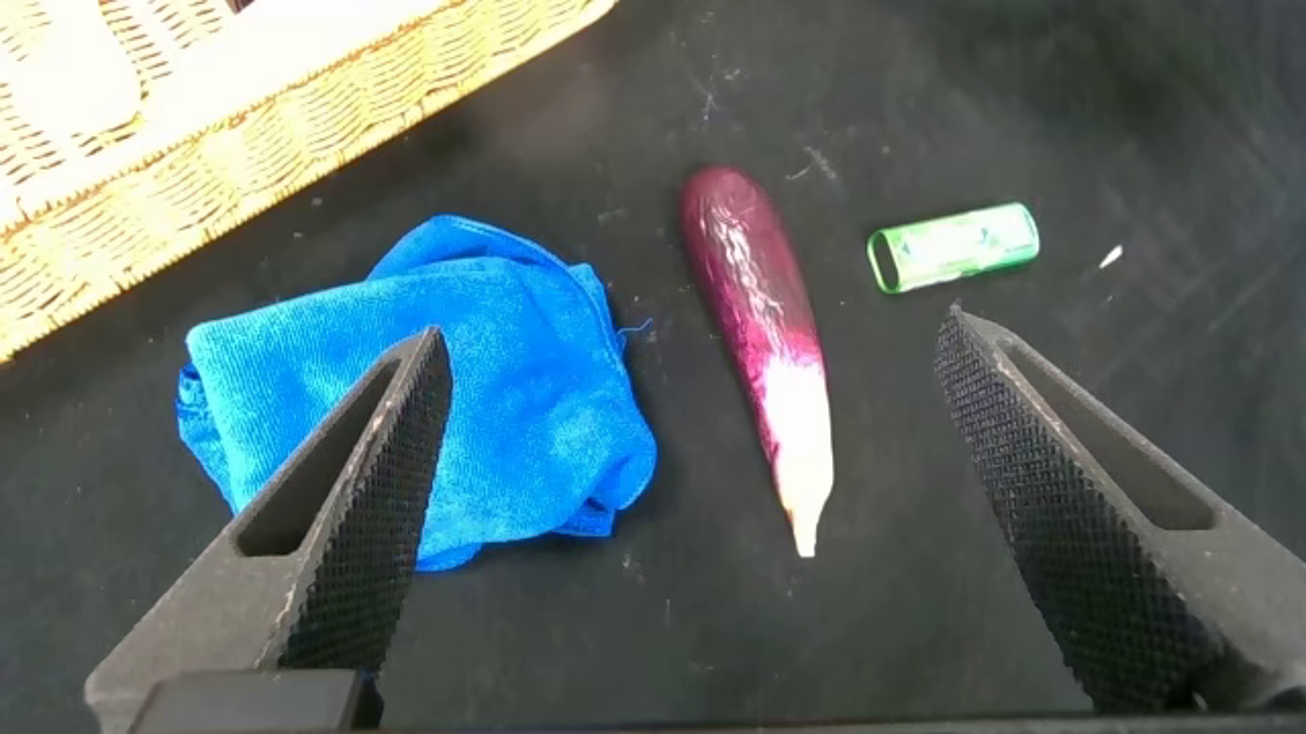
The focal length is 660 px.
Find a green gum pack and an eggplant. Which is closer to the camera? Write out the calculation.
Green gum pack: pixel (927, 253), depth ≈ 31.9 cm
Eggplant: pixel (737, 243), depth ≈ 27.9 cm
Compare the depths: 27.9 < 31.9
Closer to the camera: eggplant
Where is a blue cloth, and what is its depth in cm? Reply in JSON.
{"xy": [545, 451], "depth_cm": 23.5}
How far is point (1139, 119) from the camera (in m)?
0.383
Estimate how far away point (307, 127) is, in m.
0.260
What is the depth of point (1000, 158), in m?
0.359
